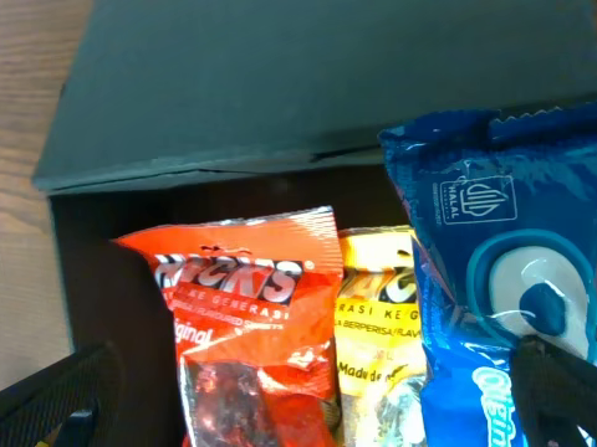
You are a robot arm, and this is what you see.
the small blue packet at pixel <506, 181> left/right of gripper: Right
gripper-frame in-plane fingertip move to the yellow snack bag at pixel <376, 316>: Right: 2.3cm; down: 2.3cm
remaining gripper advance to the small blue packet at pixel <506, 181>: 2.0cm
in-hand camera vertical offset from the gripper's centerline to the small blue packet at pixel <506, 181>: Up: 4.0cm
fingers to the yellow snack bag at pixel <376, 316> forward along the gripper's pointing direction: 5.0cm
